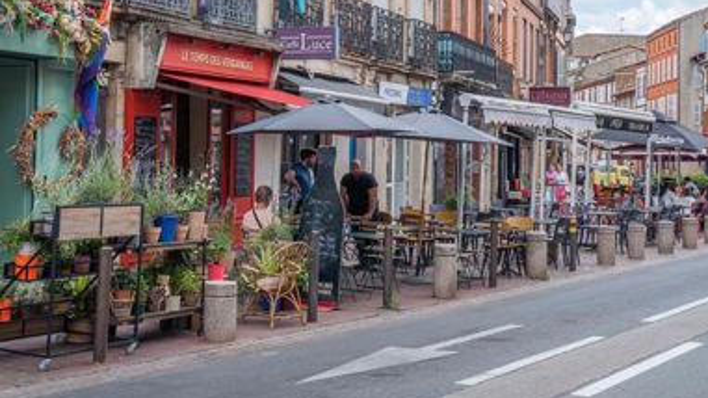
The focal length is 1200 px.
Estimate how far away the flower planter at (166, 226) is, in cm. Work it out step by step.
Endpoints: (167, 214), (167, 243)
Actual size ≈ 26.9 cm
Apparent size = 243 - 214 = 29 px
Distance from the camera = focal length · actual size / apparent size = 1200 · 26.9 / 29 = 1113.1 cm
